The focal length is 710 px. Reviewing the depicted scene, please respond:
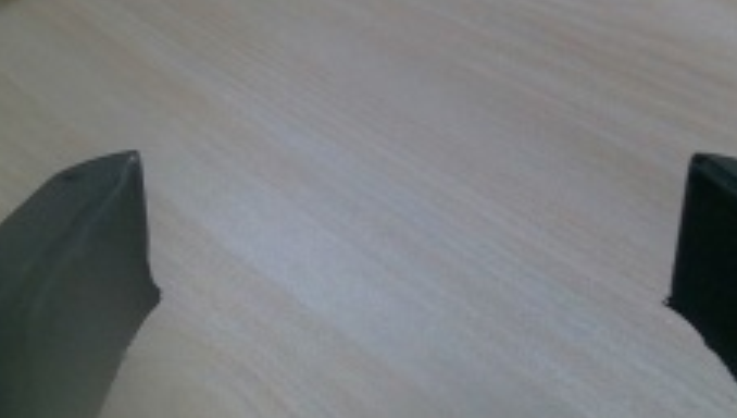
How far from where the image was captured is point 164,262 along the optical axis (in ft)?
0.602

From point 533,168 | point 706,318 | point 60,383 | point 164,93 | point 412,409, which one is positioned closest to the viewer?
point 60,383

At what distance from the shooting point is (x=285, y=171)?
19.2cm

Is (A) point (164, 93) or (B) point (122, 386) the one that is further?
(A) point (164, 93)

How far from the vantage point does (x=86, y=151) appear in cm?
20.0

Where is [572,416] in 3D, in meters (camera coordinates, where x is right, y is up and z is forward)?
(0.044, -0.045, 0.160)

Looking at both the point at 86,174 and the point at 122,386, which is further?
the point at 122,386

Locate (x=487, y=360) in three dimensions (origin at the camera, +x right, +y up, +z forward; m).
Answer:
(0.027, -0.034, 0.167)

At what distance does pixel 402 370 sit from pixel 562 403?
0.036m

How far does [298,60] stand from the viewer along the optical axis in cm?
20.7

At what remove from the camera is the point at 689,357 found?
16.3 centimetres

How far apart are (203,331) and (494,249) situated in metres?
0.074

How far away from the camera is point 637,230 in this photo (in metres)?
0.177

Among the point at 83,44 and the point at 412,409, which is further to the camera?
the point at 83,44

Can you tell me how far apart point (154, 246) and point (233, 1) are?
8.4cm

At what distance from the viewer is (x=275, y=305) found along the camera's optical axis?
176 millimetres

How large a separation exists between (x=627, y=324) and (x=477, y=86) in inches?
2.91

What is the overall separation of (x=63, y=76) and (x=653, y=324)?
0.585 feet

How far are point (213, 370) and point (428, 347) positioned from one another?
0.051 metres

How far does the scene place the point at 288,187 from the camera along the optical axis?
0.623 ft

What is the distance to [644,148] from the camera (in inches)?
7.32

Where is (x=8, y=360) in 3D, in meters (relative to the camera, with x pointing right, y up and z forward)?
(-0.033, -0.014, 0.065)

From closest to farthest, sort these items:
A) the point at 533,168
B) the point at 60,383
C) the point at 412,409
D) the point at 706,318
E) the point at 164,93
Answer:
the point at 60,383, the point at 706,318, the point at 412,409, the point at 533,168, the point at 164,93
